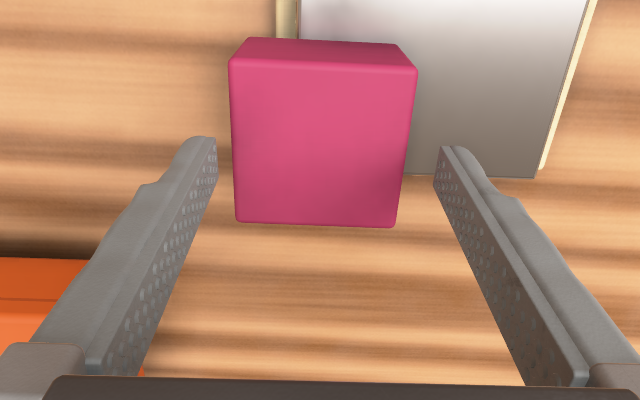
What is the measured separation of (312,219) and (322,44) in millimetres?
75

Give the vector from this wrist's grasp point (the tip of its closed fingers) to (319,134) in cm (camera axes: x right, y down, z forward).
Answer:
(-0.3, -1.1, 0.6)

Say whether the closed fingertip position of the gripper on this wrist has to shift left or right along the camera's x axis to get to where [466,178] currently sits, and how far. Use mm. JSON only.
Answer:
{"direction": "right", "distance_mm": 43}

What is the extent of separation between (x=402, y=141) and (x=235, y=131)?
6.5cm

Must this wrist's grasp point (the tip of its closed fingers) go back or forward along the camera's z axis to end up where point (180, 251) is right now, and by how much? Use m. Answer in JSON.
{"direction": "back", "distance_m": 0.048}

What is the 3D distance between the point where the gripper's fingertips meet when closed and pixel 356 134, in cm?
1.7

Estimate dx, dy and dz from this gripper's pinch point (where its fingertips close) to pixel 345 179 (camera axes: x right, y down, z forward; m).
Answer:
(0.008, 0.006, 0.016)

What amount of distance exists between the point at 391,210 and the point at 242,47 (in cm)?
9.0

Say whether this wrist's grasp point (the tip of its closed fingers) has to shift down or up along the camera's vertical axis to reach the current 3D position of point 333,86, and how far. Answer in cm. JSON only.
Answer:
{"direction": "up", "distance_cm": 2.7}

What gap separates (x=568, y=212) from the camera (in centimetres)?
27.9

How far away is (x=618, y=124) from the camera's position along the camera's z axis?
250mm

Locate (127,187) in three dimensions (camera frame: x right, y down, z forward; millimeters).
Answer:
(-115, -7, 269)

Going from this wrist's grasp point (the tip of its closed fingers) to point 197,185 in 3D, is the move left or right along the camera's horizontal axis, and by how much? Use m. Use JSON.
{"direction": "left", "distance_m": 0.040}

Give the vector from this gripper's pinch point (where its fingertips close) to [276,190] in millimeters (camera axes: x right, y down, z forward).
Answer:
(-21, 10, 18)

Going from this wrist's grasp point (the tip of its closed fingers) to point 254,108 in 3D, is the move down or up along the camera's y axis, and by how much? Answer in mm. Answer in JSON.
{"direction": "up", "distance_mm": 20}

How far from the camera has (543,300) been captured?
0.094m

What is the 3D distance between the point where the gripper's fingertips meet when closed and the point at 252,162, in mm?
32

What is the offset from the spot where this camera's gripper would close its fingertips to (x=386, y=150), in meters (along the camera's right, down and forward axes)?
(0.023, -0.005, 0.009)

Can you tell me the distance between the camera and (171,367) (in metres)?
0.348

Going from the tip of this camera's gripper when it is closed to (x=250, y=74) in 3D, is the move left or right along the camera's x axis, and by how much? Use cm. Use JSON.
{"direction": "left", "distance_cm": 2.8}
